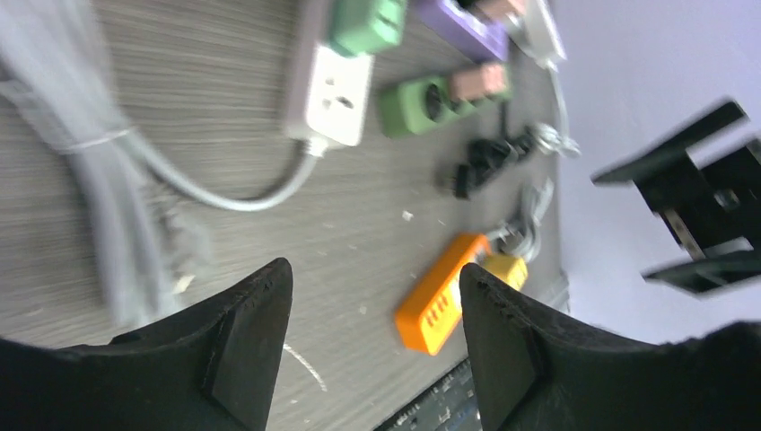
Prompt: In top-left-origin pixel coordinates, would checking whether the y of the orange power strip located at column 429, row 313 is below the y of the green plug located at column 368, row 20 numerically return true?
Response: no

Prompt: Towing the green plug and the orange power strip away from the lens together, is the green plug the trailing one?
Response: yes

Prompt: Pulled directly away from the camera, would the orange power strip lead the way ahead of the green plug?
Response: yes

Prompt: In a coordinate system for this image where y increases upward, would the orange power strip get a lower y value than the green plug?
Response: yes

